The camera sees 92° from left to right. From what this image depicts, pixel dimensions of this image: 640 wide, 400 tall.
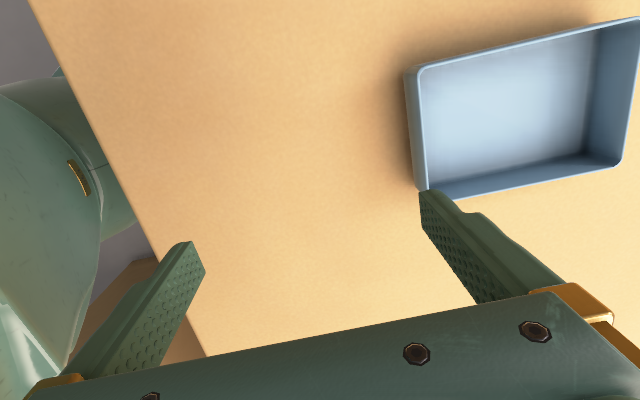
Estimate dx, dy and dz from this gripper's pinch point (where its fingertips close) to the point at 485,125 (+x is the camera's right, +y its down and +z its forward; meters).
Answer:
(0.191, -0.100, 0.191)

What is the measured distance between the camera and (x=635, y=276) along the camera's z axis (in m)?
0.438

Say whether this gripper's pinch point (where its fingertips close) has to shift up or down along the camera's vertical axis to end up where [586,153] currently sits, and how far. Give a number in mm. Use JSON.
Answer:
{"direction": "up", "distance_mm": 70}

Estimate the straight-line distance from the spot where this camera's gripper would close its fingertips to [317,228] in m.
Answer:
0.247

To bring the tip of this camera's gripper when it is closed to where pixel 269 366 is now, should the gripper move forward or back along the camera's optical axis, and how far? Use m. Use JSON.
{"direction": "back", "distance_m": 0.093}

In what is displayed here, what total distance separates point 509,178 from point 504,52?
13.2 centimetres

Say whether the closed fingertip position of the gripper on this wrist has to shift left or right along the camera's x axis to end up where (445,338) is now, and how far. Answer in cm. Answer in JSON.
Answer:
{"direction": "right", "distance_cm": 2.9}

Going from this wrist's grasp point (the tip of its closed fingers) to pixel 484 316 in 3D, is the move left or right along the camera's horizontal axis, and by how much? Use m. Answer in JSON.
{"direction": "right", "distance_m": 0.037}

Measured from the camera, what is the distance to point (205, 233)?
15.63 inches

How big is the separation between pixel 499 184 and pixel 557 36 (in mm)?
142

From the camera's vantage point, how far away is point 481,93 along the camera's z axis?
33.0 cm

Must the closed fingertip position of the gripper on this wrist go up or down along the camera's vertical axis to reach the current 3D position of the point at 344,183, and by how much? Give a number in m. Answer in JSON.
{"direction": "up", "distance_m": 0.037}

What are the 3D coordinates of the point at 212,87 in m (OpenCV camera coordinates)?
(-0.115, -0.121, 0.329)

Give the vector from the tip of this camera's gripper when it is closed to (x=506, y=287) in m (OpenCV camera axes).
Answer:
(0.055, 0.006, -0.071)

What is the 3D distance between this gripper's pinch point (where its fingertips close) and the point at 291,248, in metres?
0.263

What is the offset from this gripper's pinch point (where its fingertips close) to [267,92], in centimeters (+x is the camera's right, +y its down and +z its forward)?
(-5.1, -13.3, 18.1)

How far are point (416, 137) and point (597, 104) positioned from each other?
0.650ft

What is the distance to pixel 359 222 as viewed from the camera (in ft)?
1.298

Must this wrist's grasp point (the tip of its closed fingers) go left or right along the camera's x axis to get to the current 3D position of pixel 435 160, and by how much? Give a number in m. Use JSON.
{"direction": "right", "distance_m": 0.140}

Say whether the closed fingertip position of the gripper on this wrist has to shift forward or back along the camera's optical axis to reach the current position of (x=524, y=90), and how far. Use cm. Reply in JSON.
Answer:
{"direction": "forward", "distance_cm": 17.8}
